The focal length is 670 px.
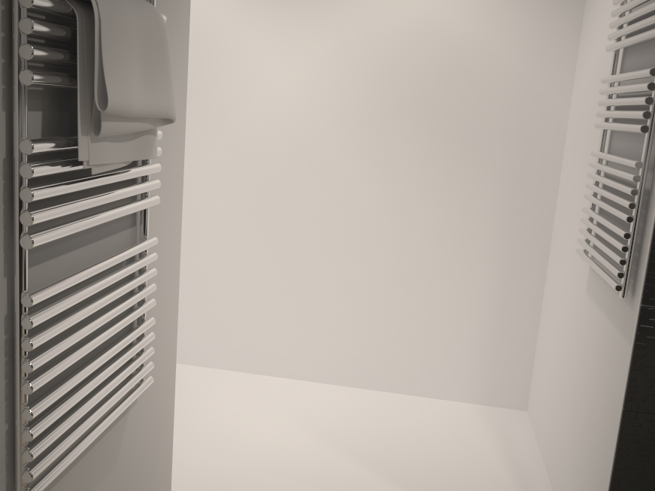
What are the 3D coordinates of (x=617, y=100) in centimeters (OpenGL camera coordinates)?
(82, 41, -187)

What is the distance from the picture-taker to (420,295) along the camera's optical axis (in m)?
2.98

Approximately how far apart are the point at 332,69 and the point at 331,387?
1432 millimetres

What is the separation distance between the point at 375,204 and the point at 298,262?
1.45 ft

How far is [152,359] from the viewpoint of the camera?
5.27 ft

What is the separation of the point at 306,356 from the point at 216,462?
32.3 inches

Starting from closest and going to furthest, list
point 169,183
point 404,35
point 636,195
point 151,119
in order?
point 151,119, point 169,183, point 636,195, point 404,35

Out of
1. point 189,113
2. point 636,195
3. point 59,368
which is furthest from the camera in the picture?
point 189,113

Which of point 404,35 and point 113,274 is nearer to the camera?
point 113,274

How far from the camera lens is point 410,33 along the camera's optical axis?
2.76 metres

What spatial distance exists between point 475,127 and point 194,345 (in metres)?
1.64

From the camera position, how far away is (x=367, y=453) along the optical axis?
2.54 metres

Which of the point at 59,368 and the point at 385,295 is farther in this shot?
the point at 385,295

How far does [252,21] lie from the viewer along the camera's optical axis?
112 inches

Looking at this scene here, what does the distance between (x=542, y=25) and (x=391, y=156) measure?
81 cm

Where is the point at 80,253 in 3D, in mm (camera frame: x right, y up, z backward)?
(-445, -13, -1202)

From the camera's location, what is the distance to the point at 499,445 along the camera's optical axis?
8.81ft

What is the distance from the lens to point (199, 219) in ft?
10.0

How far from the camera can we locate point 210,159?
9.84 ft

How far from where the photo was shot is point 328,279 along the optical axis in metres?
3.03

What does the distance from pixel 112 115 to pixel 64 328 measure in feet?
1.16

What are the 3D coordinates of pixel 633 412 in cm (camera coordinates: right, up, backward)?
(79, -43, -173)

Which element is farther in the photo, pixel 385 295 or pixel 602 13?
pixel 385 295
